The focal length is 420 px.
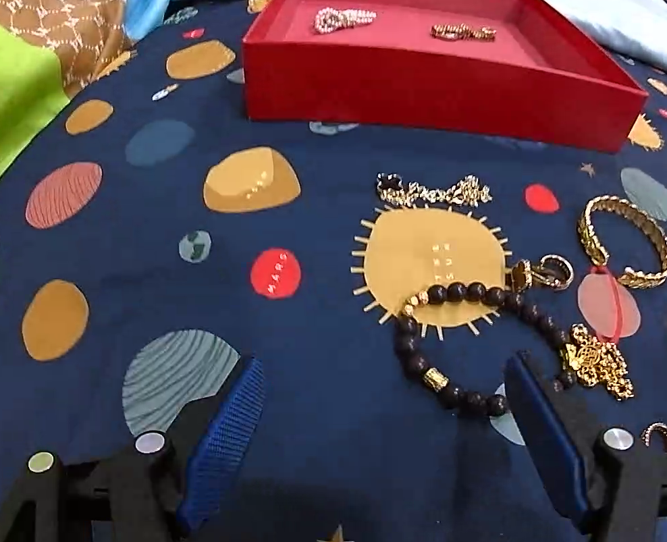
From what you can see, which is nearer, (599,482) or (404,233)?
(599,482)

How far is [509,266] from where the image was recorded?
0.547ft

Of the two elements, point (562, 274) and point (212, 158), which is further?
point (212, 158)

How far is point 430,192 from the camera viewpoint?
0.630 ft

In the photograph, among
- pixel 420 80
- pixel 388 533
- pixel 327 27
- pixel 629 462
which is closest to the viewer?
pixel 629 462

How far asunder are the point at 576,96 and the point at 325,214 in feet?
0.519

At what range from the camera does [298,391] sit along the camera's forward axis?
13.4cm

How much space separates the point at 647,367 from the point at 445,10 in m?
0.381

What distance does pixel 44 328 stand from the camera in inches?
5.51

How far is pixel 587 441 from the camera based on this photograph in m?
0.069

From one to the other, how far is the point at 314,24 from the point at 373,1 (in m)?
0.091

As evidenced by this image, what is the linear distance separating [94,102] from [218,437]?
10.26 inches

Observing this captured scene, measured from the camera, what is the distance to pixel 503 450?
0.397 feet

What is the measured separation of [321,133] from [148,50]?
20.8 cm

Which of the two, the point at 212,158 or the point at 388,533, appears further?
the point at 212,158

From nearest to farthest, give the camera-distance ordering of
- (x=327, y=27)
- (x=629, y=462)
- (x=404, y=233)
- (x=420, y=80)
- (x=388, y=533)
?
(x=629, y=462)
(x=388, y=533)
(x=404, y=233)
(x=420, y=80)
(x=327, y=27)

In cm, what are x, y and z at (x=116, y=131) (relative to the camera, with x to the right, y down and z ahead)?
(-13.5, -8.2, 21.9)

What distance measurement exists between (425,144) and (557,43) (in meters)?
0.202

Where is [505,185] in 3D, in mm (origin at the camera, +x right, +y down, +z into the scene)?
(88, -44, 198)

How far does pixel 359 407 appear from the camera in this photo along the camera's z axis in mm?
131

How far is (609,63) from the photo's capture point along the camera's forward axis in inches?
8.50

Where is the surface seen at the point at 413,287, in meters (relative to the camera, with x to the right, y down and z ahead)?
(0.031, 0.006, 0.159)

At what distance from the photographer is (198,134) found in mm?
215
